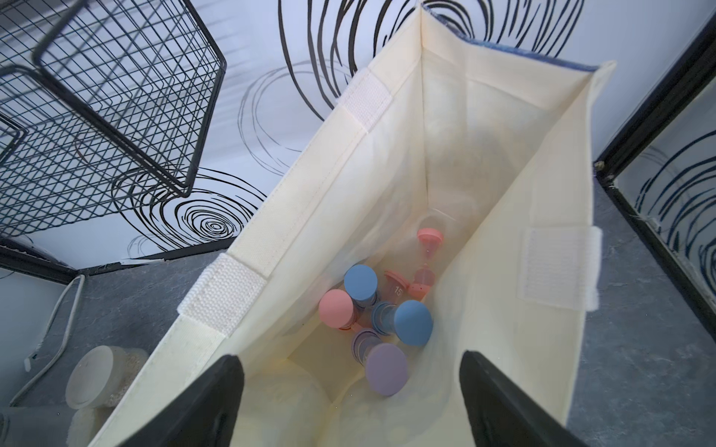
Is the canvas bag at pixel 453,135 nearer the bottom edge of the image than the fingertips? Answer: nope
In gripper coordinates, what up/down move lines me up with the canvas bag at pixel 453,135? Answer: up by 4.9 centimeters
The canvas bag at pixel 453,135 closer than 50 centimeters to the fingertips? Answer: yep
